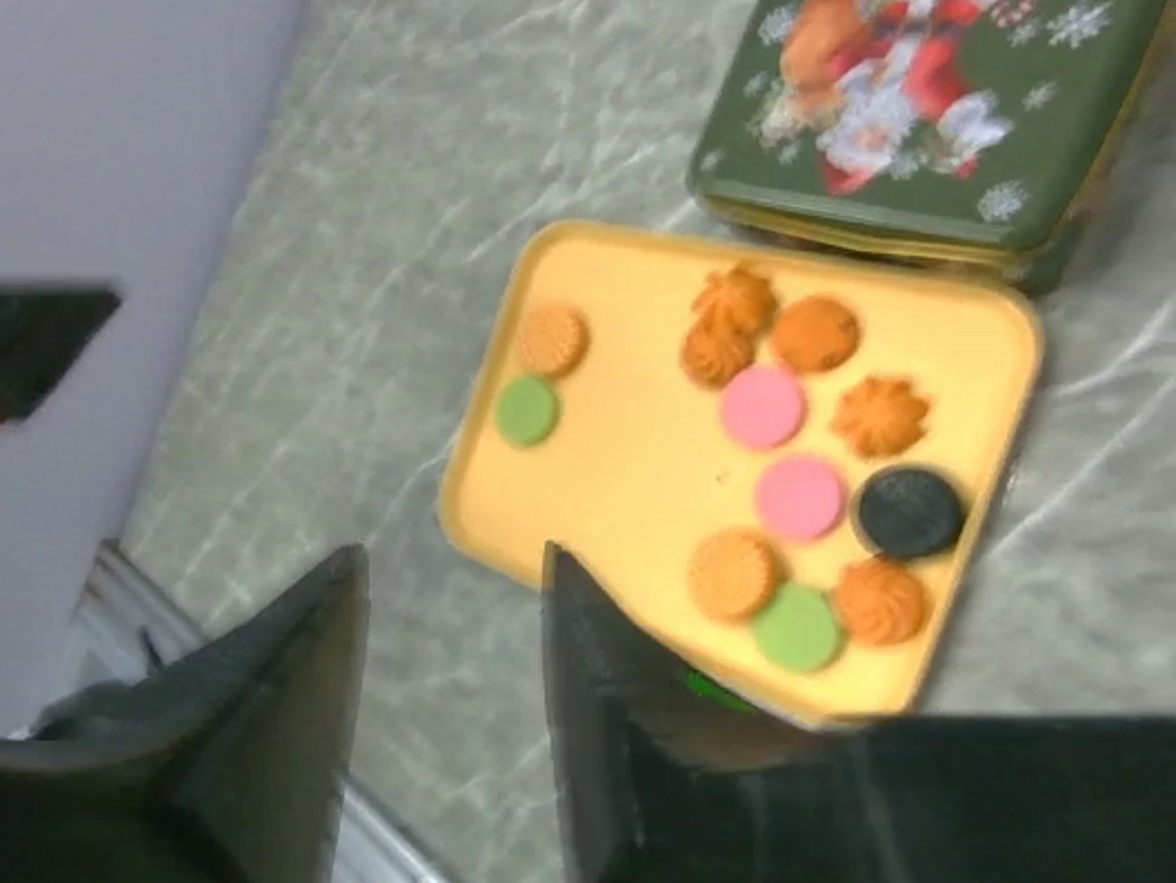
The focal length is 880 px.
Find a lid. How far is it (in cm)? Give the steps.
Position in the image: (925, 85)
Edges: (737, 53), (1126, 97)
Size in pixels = √((1126 − 737)² + (97 − 53)²) = 391 px
Physical size ≈ 17.0 cm
Distance from the camera = focal length × physical size / size in pixels = 880 × 17.0 / 391 = 38.3 cm
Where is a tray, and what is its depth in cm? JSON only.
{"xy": [639, 474], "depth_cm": 50.6}
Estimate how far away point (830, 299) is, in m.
0.45
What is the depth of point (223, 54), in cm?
77.9
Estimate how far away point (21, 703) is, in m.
0.87
